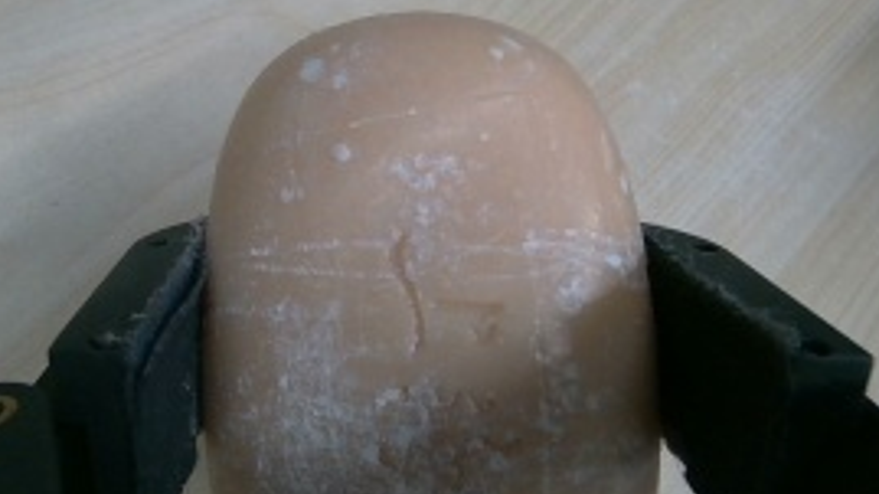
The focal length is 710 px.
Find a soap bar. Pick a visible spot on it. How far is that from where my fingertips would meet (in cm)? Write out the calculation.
Where the fingertips would meet: at (420, 276), depth ~ 11.4 cm
Soap bar: at (432, 417), depth ~ 7.5 cm
Ahead = object depth - fingertip depth = 7.5 - 11.4 = -3.9 cm
Right of the fingertips ~ -0.2 cm
Down from the fingertips ~ 1.2 cm
Distance = sqrt(ahead**2 + right**2 + down**2) = sqrt((-3.9)**2 + (-0.2)**2 + 1.2**2) = 4.1 cm
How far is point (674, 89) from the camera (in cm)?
22.4
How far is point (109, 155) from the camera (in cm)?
15.7
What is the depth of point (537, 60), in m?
0.086
